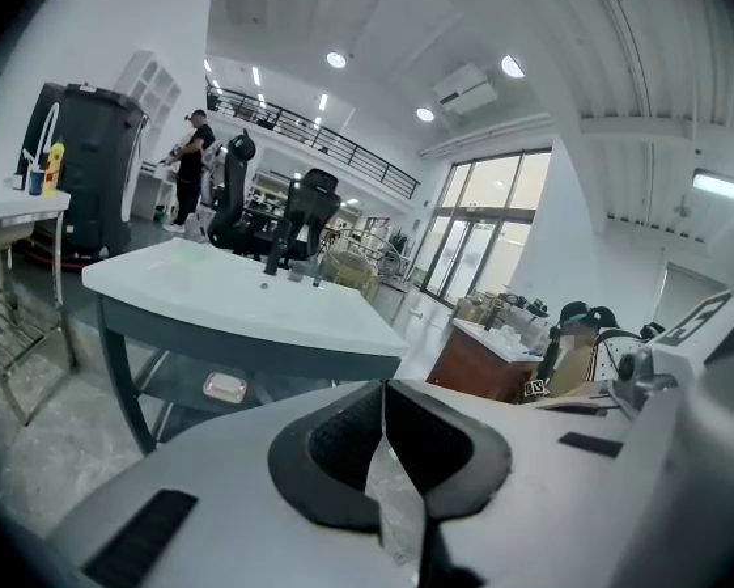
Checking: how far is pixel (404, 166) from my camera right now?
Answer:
216.3in.
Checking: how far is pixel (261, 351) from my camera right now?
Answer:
13.3in.
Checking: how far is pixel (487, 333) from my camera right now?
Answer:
43.8in.
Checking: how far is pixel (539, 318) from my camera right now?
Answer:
86.3in.
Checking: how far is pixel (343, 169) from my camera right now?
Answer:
197.8in.
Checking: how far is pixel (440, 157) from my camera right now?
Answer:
208.7in.
